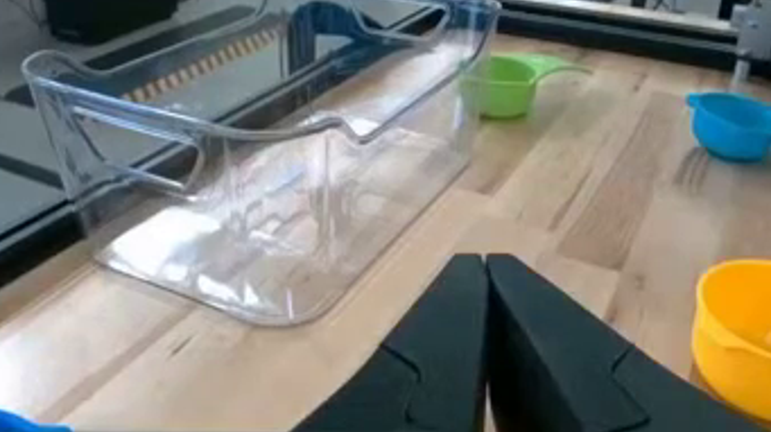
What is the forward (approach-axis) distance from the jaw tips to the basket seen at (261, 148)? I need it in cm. 19.7
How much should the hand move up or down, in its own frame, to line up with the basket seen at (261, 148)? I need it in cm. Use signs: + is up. -4.5
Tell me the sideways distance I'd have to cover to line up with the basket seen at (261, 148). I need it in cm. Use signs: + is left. 8.0
